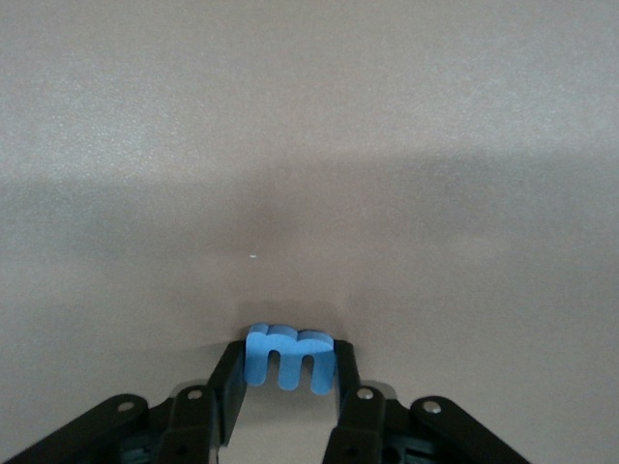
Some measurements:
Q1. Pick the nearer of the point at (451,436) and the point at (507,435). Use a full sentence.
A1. Of the point at (451,436) and the point at (507,435), the lower depth value goes to the point at (451,436).

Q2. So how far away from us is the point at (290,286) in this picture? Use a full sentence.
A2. The point at (290,286) appears at a camera distance of 151 mm.

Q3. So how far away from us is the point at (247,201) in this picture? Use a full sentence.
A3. The distance between the camera and the point at (247,201) comes out to 144 mm.

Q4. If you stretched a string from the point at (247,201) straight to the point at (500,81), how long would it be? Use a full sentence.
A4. The real-world distance between the point at (247,201) and the point at (500,81) is approximately 105 mm.

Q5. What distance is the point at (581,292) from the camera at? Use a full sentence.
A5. The z-distance from the camera to the point at (581,292) is 154 mm.

